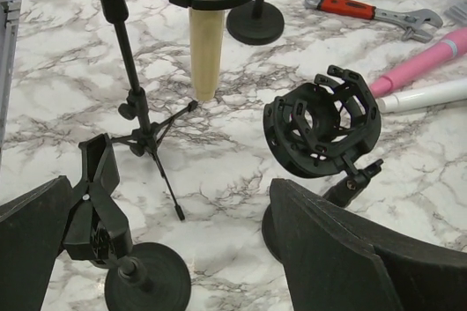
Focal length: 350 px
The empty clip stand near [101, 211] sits 0.059 m from the gripper's fingertips.
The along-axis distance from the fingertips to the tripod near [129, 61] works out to 0.204 m.
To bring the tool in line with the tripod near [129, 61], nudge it left.
